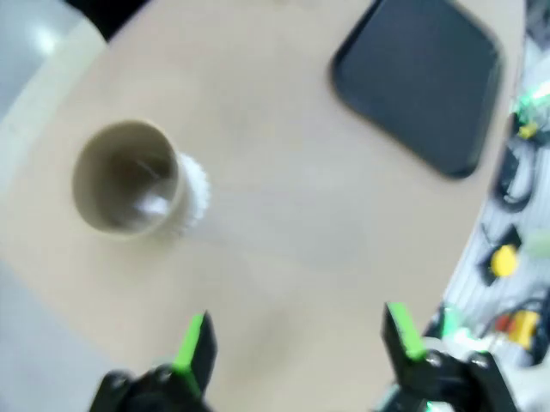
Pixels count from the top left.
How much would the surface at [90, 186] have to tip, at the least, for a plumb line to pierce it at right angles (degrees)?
87
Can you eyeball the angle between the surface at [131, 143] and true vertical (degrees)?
1
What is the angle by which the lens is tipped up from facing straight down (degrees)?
10
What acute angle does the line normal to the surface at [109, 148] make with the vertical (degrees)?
87
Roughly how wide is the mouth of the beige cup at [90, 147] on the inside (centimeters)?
7.5
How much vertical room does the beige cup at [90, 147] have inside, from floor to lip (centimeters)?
15.5
